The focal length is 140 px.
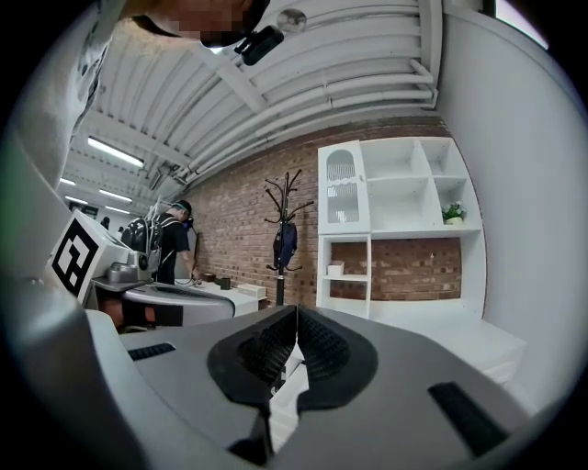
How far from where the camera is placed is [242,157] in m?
1.900

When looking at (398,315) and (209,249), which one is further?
(209,249)

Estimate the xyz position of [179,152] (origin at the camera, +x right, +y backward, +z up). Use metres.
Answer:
(-2.289, -2.006, 1.636)

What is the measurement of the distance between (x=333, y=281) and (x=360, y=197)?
2.177ft

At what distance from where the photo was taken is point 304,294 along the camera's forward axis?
1.146 metres

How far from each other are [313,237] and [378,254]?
54.2 cm

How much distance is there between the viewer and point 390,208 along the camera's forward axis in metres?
0.890

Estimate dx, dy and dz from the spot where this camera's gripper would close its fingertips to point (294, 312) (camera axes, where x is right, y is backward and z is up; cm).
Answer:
(0.6, 0.4, -0.9)

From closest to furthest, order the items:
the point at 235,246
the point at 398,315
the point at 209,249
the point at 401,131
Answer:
the point at 398,315
the point at 401,131
the point at 235,246
the point at 209,249

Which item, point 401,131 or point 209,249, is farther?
point 209,249

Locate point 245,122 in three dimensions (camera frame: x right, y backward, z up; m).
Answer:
(-0.576, -1.286, 1.310)

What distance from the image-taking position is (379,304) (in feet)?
2.623

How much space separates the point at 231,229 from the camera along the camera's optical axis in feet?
5.626

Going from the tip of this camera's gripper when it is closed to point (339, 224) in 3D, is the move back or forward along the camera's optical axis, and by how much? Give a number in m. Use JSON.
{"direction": "forward", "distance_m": 0.683}

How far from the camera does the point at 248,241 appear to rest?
1543 millimetres

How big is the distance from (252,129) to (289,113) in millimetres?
539

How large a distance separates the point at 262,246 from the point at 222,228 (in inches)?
31.45

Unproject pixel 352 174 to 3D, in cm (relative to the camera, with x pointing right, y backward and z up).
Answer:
(36.3, -80.5, 38.8)

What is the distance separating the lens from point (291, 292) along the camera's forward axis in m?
1.203

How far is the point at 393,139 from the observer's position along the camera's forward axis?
0.724 metres

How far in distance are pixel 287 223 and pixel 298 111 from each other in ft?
4.123

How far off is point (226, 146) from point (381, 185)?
2076mm

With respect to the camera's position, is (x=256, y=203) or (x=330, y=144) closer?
(x=330, y=144)

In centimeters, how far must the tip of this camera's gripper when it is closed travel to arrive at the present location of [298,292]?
116.4

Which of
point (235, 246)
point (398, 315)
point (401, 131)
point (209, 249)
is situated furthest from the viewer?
point (209, 249)

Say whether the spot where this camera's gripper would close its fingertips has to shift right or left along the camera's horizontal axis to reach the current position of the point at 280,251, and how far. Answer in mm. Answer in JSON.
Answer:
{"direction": "left", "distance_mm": 91}

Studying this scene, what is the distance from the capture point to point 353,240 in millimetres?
906
